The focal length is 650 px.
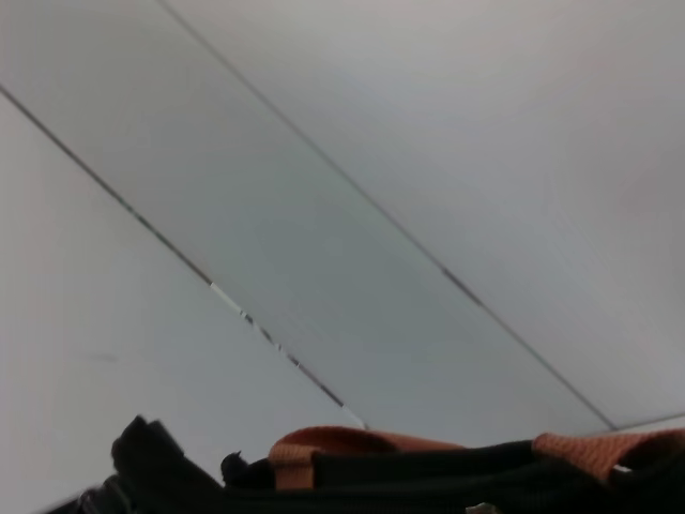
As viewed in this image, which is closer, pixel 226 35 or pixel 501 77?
pixel 501 77

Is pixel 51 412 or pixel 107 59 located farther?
pixel 51 412

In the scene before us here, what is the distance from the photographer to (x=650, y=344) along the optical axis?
0.501 m

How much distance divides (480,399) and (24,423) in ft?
1.763

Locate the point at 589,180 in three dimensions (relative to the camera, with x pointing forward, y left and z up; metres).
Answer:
(0.437, -0.160, 0.052)

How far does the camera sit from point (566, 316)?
0.534m

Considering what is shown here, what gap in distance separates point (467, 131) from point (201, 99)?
293 mm

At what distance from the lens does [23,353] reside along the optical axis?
806 mm

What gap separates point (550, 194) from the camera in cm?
46.2

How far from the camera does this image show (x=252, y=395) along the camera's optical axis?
883 mm

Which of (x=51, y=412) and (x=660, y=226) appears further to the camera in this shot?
(x=51, y=412)

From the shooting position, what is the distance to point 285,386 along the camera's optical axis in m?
0.901

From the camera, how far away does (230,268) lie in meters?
0.843

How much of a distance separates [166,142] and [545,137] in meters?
0.453

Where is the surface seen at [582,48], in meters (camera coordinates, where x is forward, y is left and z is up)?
(0.380, -0.135, 0.122)

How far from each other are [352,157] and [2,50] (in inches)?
21.58

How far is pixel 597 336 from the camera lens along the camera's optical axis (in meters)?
0.528

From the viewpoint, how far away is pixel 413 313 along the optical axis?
66.1 centimetres

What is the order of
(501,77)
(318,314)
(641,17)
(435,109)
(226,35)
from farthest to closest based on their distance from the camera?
1. (318,314)
2. (226,35)
3. (435,109)
4. (501,77)
5. (641,17)

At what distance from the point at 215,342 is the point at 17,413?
249mm

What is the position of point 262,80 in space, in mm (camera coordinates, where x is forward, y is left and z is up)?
(566, 76, 155)

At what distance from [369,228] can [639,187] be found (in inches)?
10.04

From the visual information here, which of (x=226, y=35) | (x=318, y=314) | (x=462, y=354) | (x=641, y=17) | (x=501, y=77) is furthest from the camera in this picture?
(x=318, y=314)
